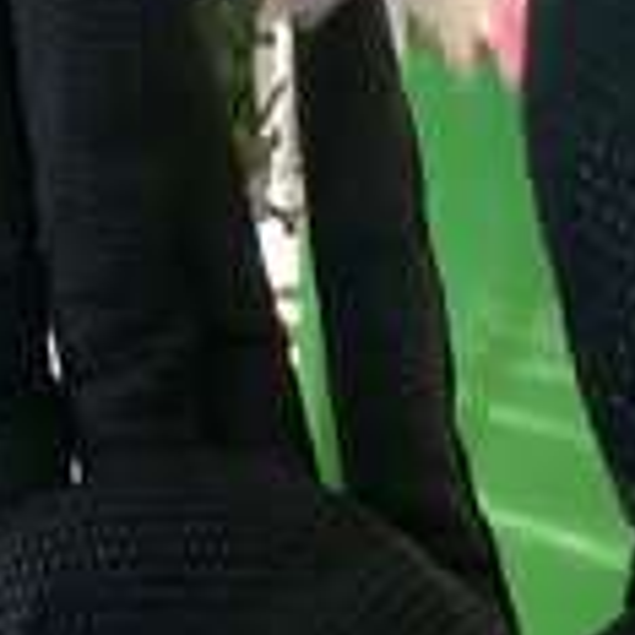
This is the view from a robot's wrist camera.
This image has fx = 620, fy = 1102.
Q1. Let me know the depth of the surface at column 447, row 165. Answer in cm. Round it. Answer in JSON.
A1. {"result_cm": 128}

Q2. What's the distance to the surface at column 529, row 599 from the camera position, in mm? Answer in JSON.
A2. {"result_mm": 1268}

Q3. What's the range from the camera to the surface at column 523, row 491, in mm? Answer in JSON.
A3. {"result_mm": 1258}

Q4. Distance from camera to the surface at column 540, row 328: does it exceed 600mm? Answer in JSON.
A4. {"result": true}

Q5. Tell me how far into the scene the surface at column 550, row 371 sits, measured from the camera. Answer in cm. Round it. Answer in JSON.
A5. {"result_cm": 122}

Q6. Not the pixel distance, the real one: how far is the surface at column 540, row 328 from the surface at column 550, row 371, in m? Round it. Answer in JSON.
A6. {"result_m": 0.05}

